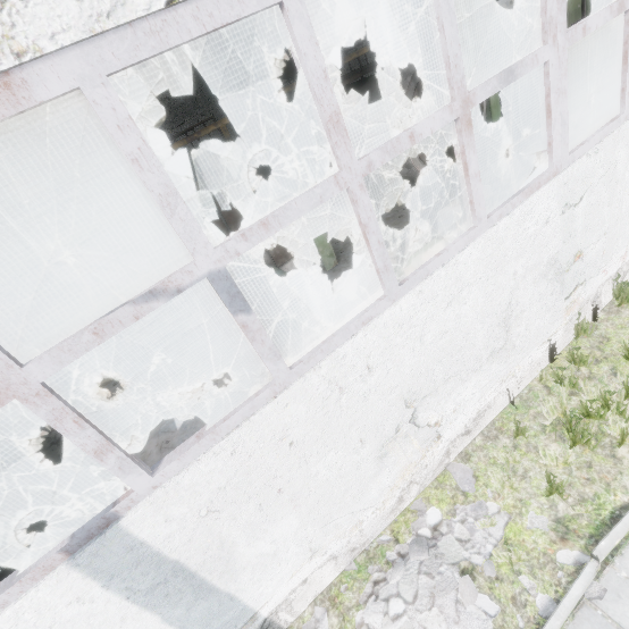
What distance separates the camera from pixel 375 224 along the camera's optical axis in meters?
3.11

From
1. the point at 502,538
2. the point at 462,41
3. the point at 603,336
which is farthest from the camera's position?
the point at 462,41

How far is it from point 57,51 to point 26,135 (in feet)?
54.4

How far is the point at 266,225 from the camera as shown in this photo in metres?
2.64

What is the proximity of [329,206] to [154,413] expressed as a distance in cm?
1105

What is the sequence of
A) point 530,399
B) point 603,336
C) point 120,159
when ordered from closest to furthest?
point 530,399, point 603,336, point 120,159

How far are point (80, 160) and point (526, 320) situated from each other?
1900 cm

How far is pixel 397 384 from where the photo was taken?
378cm

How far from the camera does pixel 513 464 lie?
441 centimetres

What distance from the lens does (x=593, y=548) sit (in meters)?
3.46

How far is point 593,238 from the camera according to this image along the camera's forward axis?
4.95m

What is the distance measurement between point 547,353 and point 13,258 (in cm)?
2024

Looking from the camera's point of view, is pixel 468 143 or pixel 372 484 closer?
pixel 468 143

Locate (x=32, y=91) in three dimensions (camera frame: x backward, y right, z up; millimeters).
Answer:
(-1869, -1378, 1087)

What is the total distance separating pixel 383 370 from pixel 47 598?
3.16 meters

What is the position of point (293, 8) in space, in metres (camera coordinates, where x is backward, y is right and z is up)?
(-2.34, -0.13, 1.89)

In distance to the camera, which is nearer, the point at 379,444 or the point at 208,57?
the point at 379,444

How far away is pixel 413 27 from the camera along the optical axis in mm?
9505

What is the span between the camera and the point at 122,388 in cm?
1017

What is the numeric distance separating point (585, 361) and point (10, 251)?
20699 millimetres

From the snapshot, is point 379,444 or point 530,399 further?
point 530,399

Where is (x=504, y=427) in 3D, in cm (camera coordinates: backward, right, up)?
(-485, 262, -156)

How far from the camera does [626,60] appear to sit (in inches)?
167
